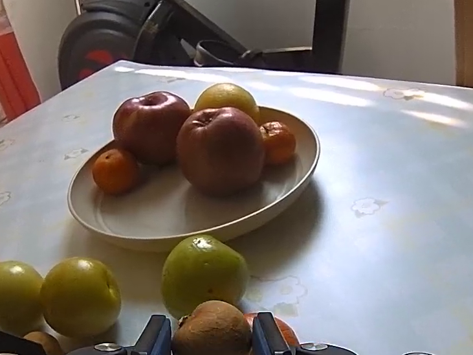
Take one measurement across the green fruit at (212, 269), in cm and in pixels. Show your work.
Physical size ~ 4.6 cm
Opposite edges: (161, 282), (246, 262)
Size in pixels = sqrt((246 - 161)**2 + (282 - 262)**2) = 87 px
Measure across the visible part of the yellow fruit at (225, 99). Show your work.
Physical size ~ 5.0 cm
Opposite edges: (200, 94), (257, 106)
Size in pixels = sqrt((257 - 200)**2 + (106 - 94)**2) = 58 px
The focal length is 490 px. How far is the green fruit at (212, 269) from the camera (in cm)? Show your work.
Depth = focal length * physical size / size in pixels = 490 * 4.6 / 87 = 25.9 cm
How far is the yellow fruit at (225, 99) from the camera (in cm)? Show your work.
Depth = focal length * physical size / size in pixels = 490 * 5.0 / 58 = 42.2 cm
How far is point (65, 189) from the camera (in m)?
0.431
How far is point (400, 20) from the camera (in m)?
1.041
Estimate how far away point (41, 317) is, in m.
0.274
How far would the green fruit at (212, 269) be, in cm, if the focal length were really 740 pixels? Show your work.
Depth = focal length * physical size / size in pixels = 740 * 4.6 / 87 = 39.1 cm
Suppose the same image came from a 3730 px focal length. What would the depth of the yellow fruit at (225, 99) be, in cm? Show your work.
Depth = focal length * physical size / size in pixels = 3730 * 5.0 / 58 = 321.6 cm
